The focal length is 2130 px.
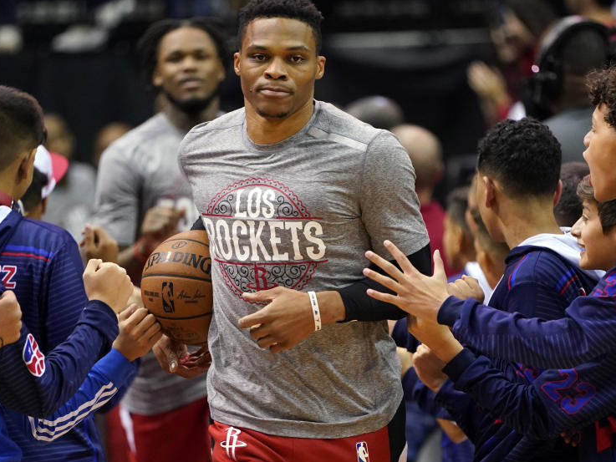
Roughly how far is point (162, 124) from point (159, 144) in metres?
0.27

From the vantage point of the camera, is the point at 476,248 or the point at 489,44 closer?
the point at 476,248

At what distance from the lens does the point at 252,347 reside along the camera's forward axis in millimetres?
7286

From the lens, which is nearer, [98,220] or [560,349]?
[560,349]

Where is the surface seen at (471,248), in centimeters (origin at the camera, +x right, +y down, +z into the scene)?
(80, 9, 1039)

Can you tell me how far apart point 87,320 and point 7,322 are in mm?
872

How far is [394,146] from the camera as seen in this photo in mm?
7194

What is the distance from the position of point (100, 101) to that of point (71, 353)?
1345cm

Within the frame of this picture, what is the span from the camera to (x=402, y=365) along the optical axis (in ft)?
29.8

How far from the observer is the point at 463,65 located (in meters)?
20.2

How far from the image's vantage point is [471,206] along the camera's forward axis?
29.3 feet

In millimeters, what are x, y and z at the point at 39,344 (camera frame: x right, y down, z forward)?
(-898, 380, 7128)

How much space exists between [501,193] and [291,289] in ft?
3.17

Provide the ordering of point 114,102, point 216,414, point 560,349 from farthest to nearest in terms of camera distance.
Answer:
point 114,102 → point 216,414 → point 560,349

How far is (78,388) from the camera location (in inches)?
265

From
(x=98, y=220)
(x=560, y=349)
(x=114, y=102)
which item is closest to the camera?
(x=560, y=349)

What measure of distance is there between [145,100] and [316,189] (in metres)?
12.7

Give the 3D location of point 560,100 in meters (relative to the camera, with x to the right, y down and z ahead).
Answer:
(1.35, -0.70, 11.38)

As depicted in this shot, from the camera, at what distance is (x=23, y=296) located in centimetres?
703

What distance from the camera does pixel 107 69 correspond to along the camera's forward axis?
19690mm

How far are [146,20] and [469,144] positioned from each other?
330 cm

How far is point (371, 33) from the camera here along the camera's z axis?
21187mm
